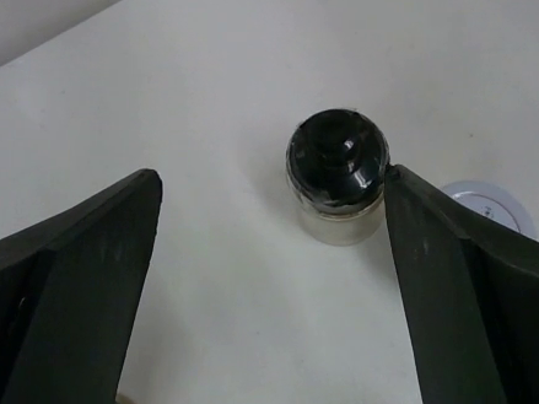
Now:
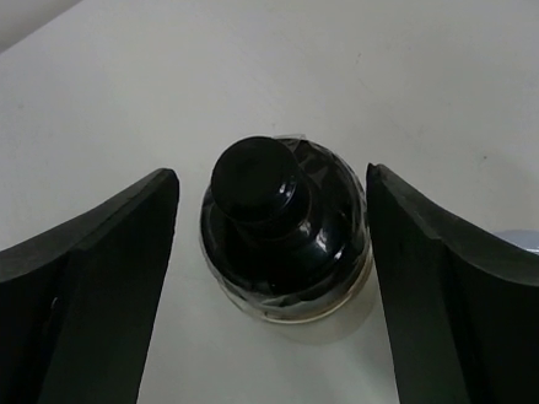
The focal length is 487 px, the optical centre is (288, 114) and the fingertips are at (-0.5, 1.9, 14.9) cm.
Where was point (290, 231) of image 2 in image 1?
[342, 165]
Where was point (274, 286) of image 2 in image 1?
[328, 197]
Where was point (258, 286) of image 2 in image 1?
[322, 192]
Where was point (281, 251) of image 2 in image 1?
[335, 175]
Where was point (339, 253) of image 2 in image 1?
[369, 182]
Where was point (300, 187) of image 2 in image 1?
[356, 142]
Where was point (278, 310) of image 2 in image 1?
[329, 208]
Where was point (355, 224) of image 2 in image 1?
[381, 165]
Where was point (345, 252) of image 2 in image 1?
[373, 182]
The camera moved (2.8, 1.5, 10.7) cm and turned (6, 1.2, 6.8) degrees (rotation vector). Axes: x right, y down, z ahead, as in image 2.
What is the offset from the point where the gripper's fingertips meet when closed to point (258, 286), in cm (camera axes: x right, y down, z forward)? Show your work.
In image 1: (322, 192)
Lens distortion: small
With the camera's turn undone = (322, 192) rotated by (-6, -1.2, -6.8) degrees = (325, 241)
Disparity in x = 325 - 258 = 67 px
Pixels from centre = 325 - 288 = 37 px
Depth = (focal length × move right - pixels from centre × move ahead) / disparity = (487 × 2.8 - 37 × 10.7) / 67 = (1363.6 - 395.9) / 67 = 967.7 / 67 = 14.4 cm
Right of the camera = (x - centre x) × depth / focal length = (258 - 288) × 14.4 / 487 = -0.9 cm
Down from the camera = (y - centre y) × depth / focal length = (286 - 114) × 14.4 / 487 = 5.1 cm
From the fingertips = (right, down, depth) - fingertips = (-0.9, 5.1, 14.4) - (-0.5, 1.9, 14.9) = (-0.4, 3.2, -0.5) cm
Would the fingertips close on that exact spot? maybe
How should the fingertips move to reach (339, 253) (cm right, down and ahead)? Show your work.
In image 1: (369, 182)
Lens distortion: small
With the camera's turn undone = (369, 182) rotated by (-6, -1.2, -6.8) degrees = (371, 225)
Disparity in x = 371 - 339 = 32 px
Pixels from centre = 371 - 288 = 83 px
Depth = (focal length × move right - pixels from centre × move ahead) / disparity = (487 × 2.8 - 83 × 10.7) / 32 = (1363.6 - 888.1) / 32 = 475.5 / 32 = 14.9 cm
Right of the camera = (x - centre x) × depth / focal length = (339 - 288) × 14.9 / 487 = 1.6 cm
Down from the camera = (y - centre y) × depth / focal length = (253 - 114) × 14.9 / 487 = 4.3 cm
From the fingertips = (right, down, depth) - fingertips = (1.6, 4.3, 14.9) - (-0.5, 1.9, 14.9) = (2.1, 2.4, 0.0) cm
Would the fingertips close on that exact spot? maybe
